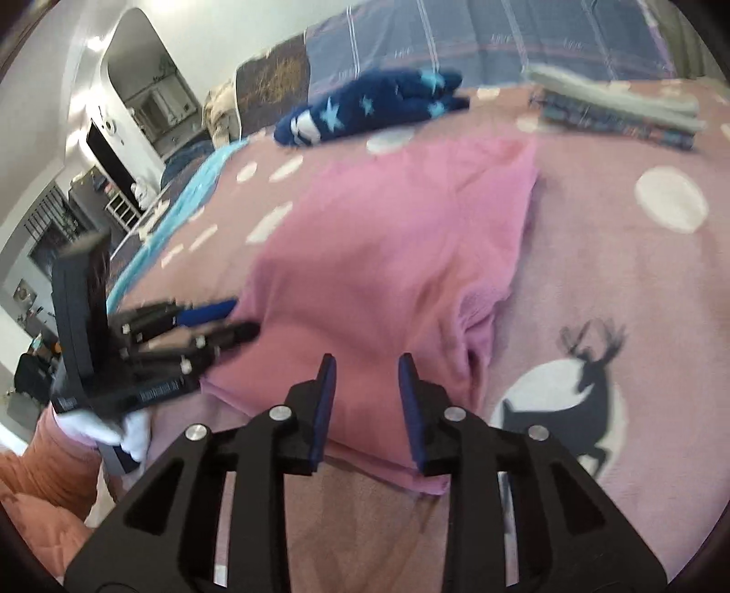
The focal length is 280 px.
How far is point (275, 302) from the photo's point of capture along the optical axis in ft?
0.647

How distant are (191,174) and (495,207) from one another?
1063mm

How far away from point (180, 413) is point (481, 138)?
38.3 centimetres

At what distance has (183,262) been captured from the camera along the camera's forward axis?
1.263ft

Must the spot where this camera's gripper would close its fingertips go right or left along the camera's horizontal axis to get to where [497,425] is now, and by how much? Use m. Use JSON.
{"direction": "right", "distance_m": 0.059}

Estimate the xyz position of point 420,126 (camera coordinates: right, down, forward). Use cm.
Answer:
(7.7, -22.8, 34.2)

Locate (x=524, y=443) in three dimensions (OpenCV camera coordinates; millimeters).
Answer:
(46, 44, 62)

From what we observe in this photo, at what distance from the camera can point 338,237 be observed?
0.197 meters

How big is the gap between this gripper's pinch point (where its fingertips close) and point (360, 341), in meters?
0.028

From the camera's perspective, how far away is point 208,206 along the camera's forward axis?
64.6cm

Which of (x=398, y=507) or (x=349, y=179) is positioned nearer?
(x=398, y=507)

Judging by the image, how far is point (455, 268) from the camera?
14.2cm

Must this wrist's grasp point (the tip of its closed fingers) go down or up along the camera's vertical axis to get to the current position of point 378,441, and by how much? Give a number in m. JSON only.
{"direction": "down", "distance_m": 0.034}

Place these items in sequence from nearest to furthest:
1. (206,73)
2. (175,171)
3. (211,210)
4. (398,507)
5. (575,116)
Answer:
(398,507), (575,116), (211,210), (175,171), (206,73)

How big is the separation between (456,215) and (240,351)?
0.180 meters

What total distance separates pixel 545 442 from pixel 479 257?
0.334 feet

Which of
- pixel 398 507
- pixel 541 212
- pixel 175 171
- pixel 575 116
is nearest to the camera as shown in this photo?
pixel 398 507

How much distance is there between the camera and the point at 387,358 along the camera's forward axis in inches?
5.65

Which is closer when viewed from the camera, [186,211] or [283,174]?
[283,174]

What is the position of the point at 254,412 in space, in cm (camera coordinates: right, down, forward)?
(-6.8, 7.5, 15.1)

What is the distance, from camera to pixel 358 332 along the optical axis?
15.9 centimetres

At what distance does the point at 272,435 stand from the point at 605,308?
161mm

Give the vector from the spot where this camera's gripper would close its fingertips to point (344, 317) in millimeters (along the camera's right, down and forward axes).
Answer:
(-14, -20, 37)

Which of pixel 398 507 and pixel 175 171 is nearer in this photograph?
pixel 398 507

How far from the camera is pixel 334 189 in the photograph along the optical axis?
0.260 metres

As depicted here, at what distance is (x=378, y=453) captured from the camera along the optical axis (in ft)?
0.367

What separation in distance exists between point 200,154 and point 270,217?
1185 mm
